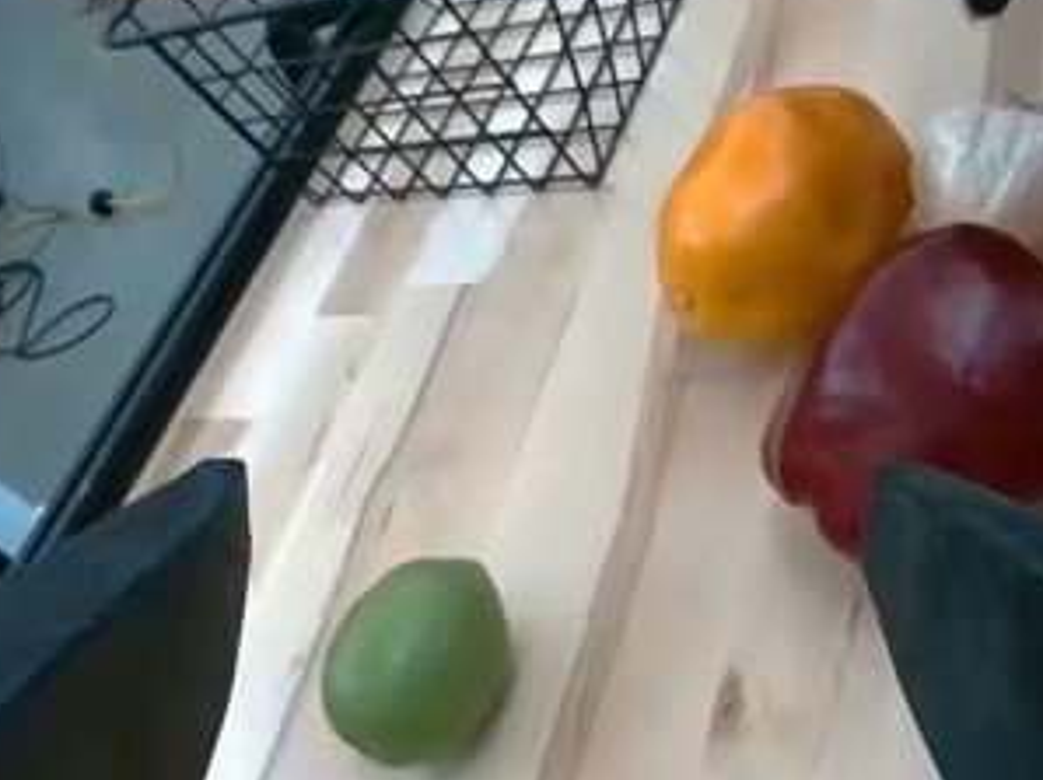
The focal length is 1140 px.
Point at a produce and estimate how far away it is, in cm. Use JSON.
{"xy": [974, 379], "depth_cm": 24.4}
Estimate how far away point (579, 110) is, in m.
0.487
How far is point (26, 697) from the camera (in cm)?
6.4
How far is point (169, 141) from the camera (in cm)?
275.7
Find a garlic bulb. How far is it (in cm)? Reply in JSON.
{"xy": [1002, 155], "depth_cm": 31.5}
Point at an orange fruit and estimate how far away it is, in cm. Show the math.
Pixel: (785, 211)
Endpoints: (689, 328), (871, 102)
Apparent size = √((871 − 689)² + (328 − 102)²) = 290 px
Physical size ≈ 8.7 cm
Distance = focal length × physical size ÷ apparent size = 1140 × 8.7 ÷ 290 = 34.2 cm
